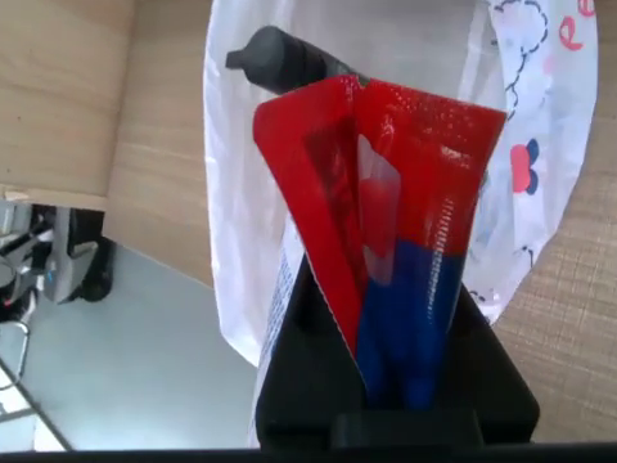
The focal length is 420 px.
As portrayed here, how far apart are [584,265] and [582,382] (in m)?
0.066

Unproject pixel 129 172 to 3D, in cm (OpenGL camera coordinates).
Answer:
(-23.7, 7.8, -56.3)

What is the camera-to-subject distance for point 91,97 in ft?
1.837

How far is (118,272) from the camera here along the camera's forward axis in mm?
1876

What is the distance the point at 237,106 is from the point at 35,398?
101.80 inches

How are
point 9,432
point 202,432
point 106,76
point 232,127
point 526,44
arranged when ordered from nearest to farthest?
point 526,44, point 232,127, point 106,76, point 202,432, point 9,432

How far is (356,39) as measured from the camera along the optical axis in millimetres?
339

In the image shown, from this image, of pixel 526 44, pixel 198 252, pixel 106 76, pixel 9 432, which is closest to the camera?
pixel 526 44

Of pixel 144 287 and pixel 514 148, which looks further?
pixel 144 287

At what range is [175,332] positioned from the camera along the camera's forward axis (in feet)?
5.255

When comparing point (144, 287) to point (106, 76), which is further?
point (144, 287)

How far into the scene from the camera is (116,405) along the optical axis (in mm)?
1779

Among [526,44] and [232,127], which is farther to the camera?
[232,127]

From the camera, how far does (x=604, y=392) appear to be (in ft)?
0.716

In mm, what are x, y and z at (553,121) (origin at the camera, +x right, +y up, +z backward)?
(124, 56, -205)

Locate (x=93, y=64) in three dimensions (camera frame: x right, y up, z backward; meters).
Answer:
(-0.278, 0.216, -0.549)

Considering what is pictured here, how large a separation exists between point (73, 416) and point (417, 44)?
2.268 metres

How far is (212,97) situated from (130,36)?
38.1cm

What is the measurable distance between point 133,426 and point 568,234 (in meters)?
1.860

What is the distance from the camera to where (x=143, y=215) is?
0.531 metres

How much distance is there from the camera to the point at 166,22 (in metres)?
0.545

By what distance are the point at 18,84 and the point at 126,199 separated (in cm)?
17.6

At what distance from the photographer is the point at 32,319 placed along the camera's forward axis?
236.5 cm
